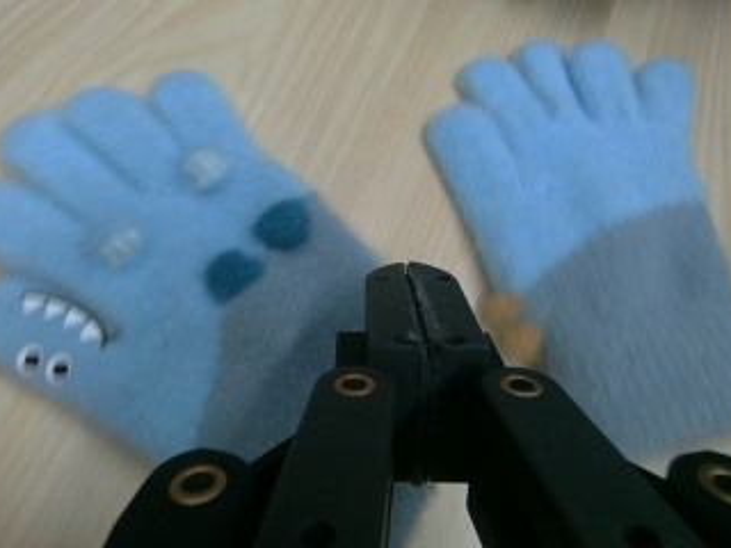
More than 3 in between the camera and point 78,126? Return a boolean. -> true
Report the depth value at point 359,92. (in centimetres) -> 15.7 cm
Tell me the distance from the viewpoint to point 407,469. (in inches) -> 3.1 in
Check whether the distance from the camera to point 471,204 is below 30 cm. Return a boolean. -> true
